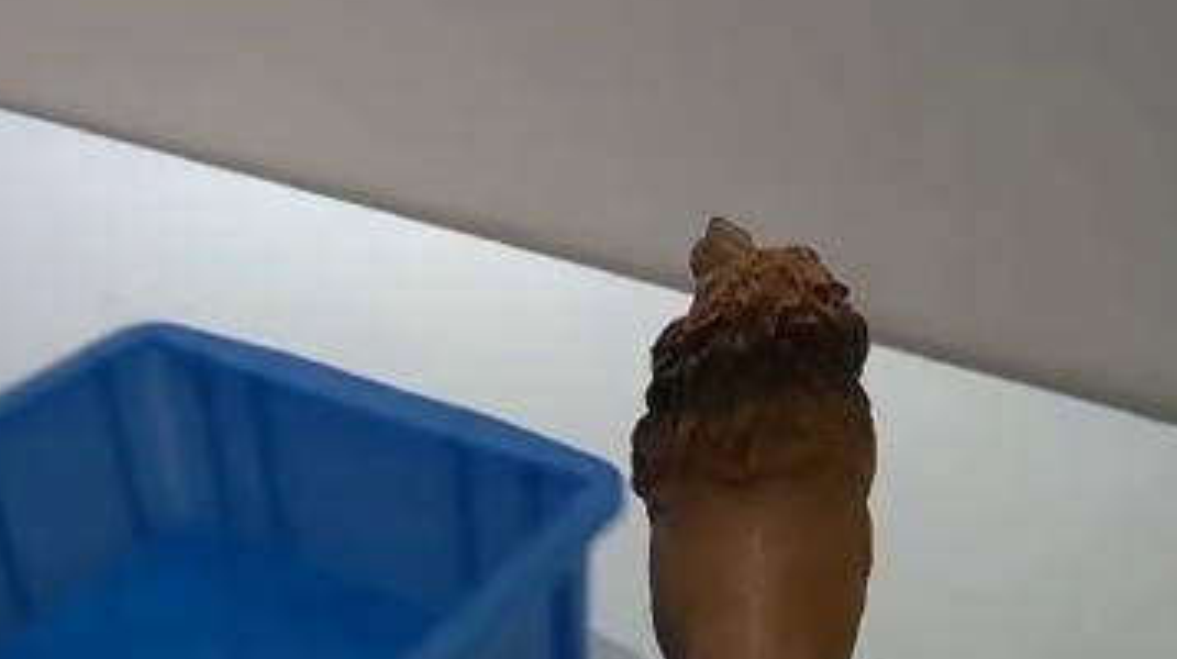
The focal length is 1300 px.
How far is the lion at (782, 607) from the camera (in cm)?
16.9
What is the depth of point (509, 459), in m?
0.359
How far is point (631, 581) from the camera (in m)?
0.423
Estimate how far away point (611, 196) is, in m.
0.599
